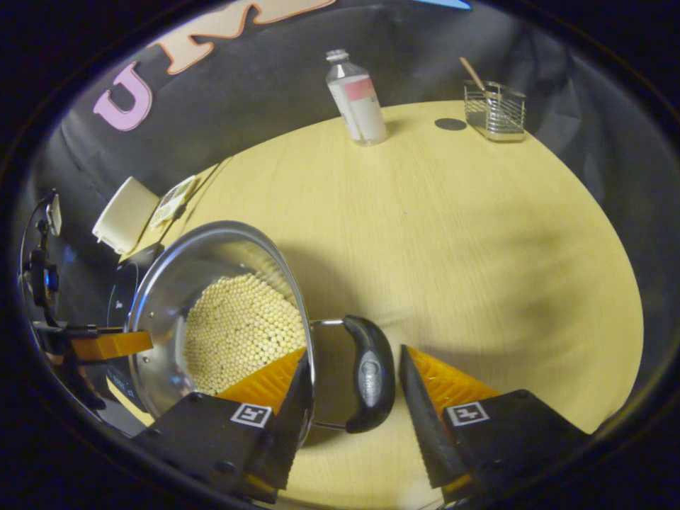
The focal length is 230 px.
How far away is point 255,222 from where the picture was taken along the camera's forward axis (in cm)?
30.1

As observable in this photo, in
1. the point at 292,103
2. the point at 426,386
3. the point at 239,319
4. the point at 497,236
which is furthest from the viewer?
the point at 292,103

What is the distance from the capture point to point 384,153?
0.294 meters

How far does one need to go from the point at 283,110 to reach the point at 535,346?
59.7cm

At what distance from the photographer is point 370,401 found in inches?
3.69

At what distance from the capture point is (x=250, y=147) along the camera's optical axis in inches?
18.73

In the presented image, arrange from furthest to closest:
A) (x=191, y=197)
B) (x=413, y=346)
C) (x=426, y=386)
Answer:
(x=191, y=197), (x=413, y=346), (x=426, y=386)

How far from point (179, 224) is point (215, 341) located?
34.2 centimetres

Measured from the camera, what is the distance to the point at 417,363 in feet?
0.370

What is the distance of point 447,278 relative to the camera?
17.8 cm

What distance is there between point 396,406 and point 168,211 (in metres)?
0.606

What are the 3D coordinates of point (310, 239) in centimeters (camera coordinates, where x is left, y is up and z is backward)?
(3.3, 2.0, -25.0)

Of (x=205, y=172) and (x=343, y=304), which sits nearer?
(x=343, y=304)

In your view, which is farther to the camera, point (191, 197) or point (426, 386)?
point (191, 197)

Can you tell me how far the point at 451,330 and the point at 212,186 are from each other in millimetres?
526

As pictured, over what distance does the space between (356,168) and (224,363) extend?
1.037ft

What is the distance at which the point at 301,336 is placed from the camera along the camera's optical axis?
17.8cm

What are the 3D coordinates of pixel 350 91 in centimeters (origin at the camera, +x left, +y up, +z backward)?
(-0.8, 25.1, -23.1)

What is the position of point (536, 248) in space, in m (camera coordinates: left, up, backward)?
(-0.188, 0.009, -0.158)

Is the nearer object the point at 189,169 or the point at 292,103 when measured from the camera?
the point at 292,103

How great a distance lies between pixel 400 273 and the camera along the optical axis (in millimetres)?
195

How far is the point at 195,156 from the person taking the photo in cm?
46.7

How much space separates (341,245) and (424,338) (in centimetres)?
13.0
